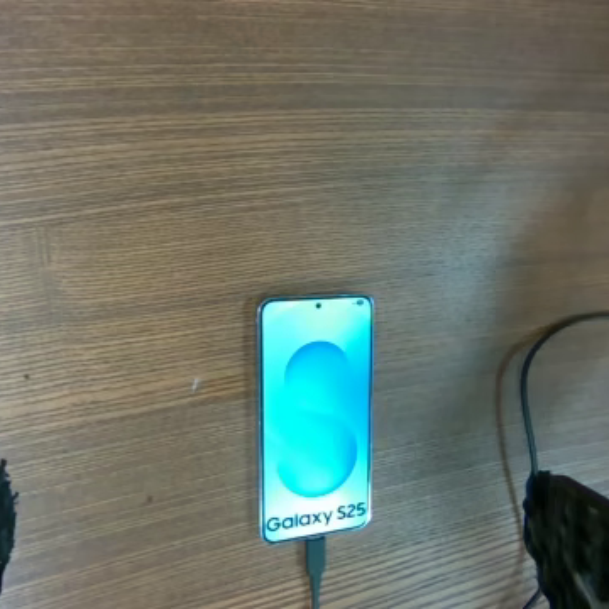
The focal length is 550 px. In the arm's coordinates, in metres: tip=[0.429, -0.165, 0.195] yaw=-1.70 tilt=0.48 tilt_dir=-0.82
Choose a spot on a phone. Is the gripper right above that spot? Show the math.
Phone: at (315, 329)
Going straight down, the gripper lands at: (155, 334)
Gap right in the image ≈ 0.089 m
Gap up in the image ≈ 0.001 m
Image right, in the arm's axes = (cos(yaw), sin(yaw)) = (cos(-1.70), sin(-1.70)) = (-0.129, -0.992)
Image up, in the arm's axes = (-sin(yaw), cos(yaw)) = (0.992, -0.129)
Move = gap right × image right + gap up × image up = 0.089 × (-0.129, -0.992) + 0.001 × (0.992, -0.129) = (-0.010, -0.088) m
Target = tip + move = (0.429, -0.165) + (-0.010, -0.088) = (0.419, -0.253) m
Length of the move = √((-0.010)² + (-0.088)²) = 0.089 m
Lined up (within 0.02 m)? 0.089 ≥ 0.02, so no
